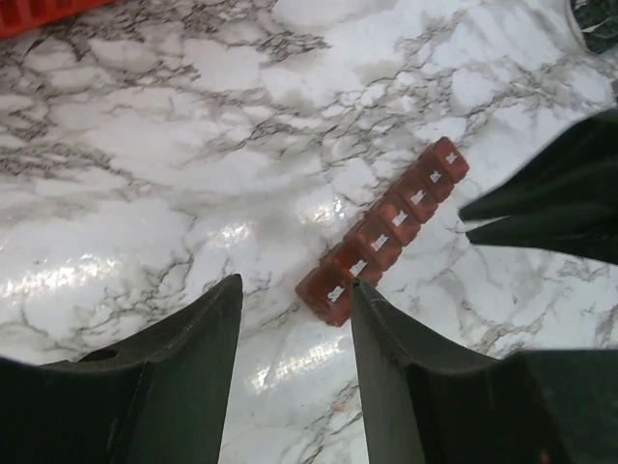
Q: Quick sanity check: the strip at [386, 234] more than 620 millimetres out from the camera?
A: No
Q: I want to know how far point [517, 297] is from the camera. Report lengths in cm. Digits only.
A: 38.1
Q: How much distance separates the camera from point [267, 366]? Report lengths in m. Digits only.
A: 0.259
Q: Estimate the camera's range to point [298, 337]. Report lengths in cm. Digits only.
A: 27.2
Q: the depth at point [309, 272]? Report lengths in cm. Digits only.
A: 28.4
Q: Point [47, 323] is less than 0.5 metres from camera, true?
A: Yes
